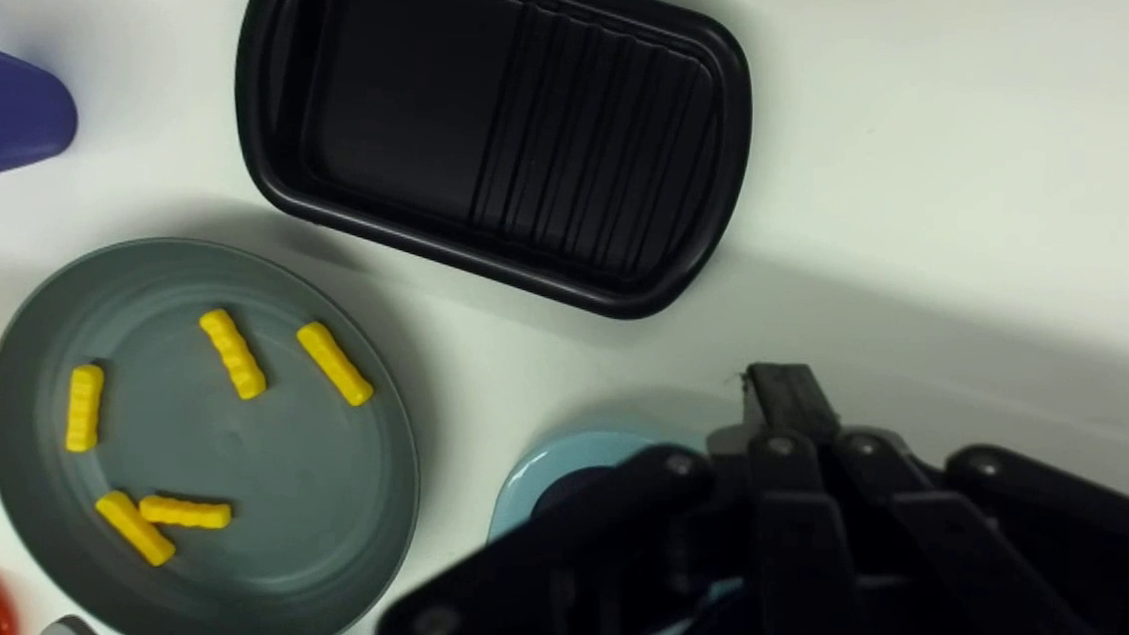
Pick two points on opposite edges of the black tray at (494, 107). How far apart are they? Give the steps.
Actual span ~ 26.0 cm
Edges: (242, 35), (738, 191)
Span in the image = sqrt((738 - 242)**2 + (191 - 35)**2) = 520 px
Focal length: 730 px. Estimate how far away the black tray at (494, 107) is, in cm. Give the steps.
Depth = focal length * actual span / span in the image = 730 * 26.0 / 520 = 36.5 cm
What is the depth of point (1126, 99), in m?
0.36
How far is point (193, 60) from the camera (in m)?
0.40
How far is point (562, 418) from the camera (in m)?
0.42
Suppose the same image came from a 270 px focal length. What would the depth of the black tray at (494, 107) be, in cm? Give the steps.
Depth = focal length * actual span / span in the image = 270 * 26.0 / 520 = 13.5 cm
